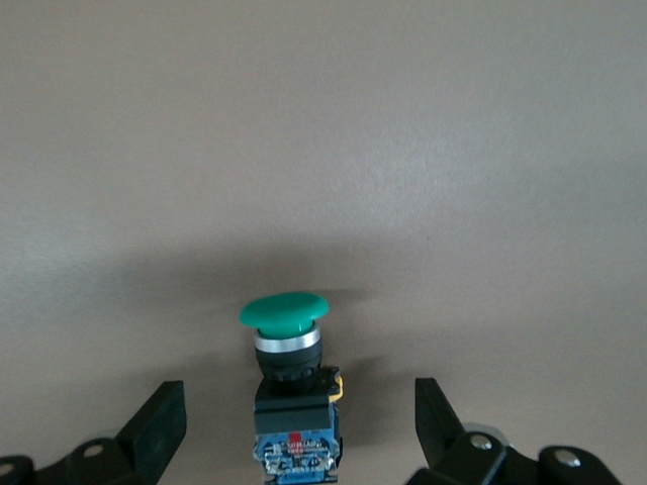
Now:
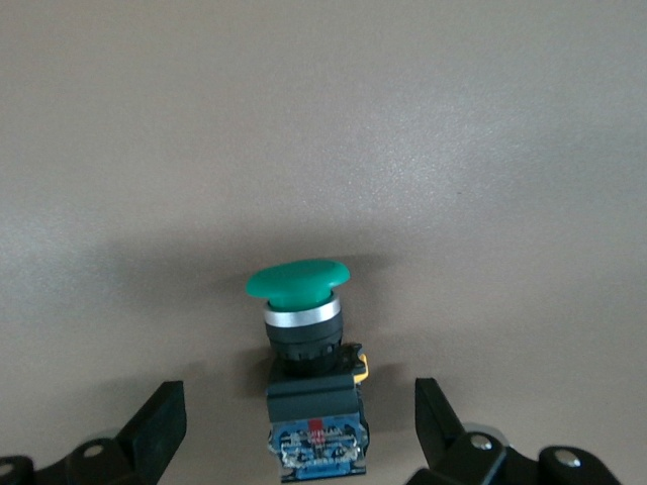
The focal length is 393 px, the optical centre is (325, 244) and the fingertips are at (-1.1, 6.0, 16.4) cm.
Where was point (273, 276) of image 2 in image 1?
[263, 308]
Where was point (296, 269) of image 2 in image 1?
[283, 301]
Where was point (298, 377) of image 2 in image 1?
[281, 395]
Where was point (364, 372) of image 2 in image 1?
[338, 393]
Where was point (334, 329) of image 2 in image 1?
[313, 355]
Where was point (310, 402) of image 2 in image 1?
[291, 418]
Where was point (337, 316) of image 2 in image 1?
[316, 344]
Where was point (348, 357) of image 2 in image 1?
[326, 378]
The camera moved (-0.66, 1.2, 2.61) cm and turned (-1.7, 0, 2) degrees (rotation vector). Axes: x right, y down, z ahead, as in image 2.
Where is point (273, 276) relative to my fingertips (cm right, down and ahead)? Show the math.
Match in image 1: (263, 308)
Lens distortion: small
Corrected for the turn = (263, 308) rotated by (1.7, 0, -2) degrees = (265, 298)
Shift in y = 298 − 276 = 22 px
Pixels from centre = 298 − 244 = 54 px
Depth = (focal length × move down − pixels from centre × move ahead) / shift = (393 × 1.2 − 54 × 2.61) / 22 = (471.6 − 140.94) / 22 = 330.66 / 22 = 15.0 cm
Right of the camera = (x − centre x) × depth / focal length = (273 − 325) × 15.0 / 393 = -2.0 cm
Down from the camera = (y − centre y) × depth / focal length = (276 − 244) × 15.0 / 393 = 1.2 cm
Offset = (right, down, depth) − fingertips = (-2.0, 1.2, 15.0) − (-1.1, 6.0, 16.4) = (-0.9, -4.8, -1.4) cm
Is that point where the fingertips would close? no
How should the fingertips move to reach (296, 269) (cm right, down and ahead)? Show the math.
Match in image 1: (283, 301)
Lens distortion: small
Corrected for the turn = (283, 301) rotated by (1.7, 0, -2) degrees = (285, 291)
Shift in y = 291 − 269 = 22 px
Pixels from centre = 291 − 244 = 47 px
Depth = (focal length × move down − pixels from centre × move ahead) / shift = (393 × 1.2 − 47 × 2.61) / 22 = (471.6 − 122.67) / 22 = 348.93 / 22 = 15.9 cm
Right of the camera = (x − centre x) × depth / focal length = (296 − 325) × 15.9 / 393 = -1.2 cm
Down from the camera = (y − centre y) × depth / focal length = (269 − 244) × 15.9 / 393 = 1.0 cm
Offset = (right, down, depth) − fingertips = (-1.2, 1.0, 15.9) − (-1.1, 6.0, 16.4) = (-0.1, -5.0, -0.5) cm
Is that point where the fingertips would close? no
